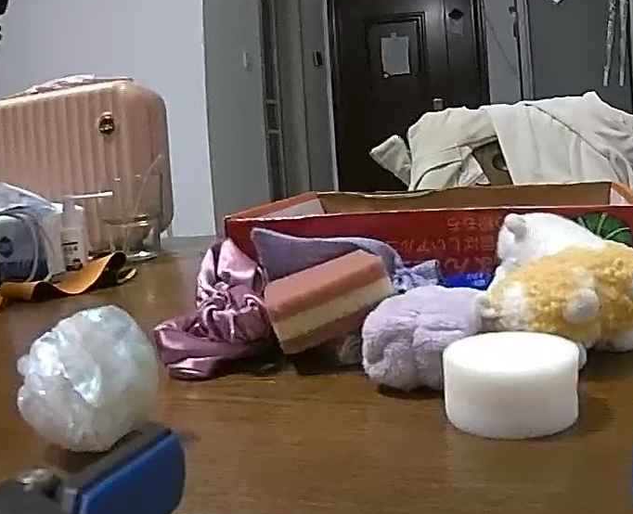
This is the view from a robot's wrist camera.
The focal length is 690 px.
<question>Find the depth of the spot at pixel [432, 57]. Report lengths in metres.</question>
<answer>Roughly 4.894m</answer>
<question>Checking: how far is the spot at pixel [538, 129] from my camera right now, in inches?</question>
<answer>Roughly 55.0in</answer>
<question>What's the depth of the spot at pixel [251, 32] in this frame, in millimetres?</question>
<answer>Roughly 3662mm</answer>
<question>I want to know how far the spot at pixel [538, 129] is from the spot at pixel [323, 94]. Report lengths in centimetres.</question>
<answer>Roughly 375.8cm</answer>
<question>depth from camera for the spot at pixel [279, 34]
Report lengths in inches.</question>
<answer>Roughly 170.1in</answer>
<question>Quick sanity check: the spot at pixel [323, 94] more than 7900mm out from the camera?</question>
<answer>No</answer>
